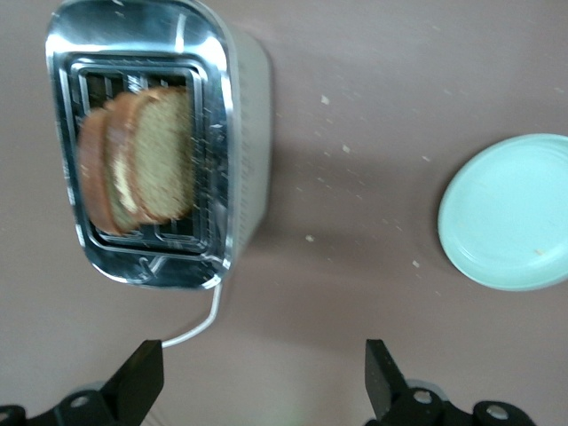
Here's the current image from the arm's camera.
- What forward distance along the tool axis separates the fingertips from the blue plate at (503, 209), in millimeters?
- 270 mm
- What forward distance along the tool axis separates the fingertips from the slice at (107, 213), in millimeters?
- 109 mm
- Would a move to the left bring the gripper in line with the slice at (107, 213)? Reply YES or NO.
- YES
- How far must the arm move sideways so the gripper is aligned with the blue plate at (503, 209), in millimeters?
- right by 282 mm
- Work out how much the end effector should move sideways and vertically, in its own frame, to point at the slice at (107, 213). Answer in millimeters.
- left by 130 mm / up by 56 mm
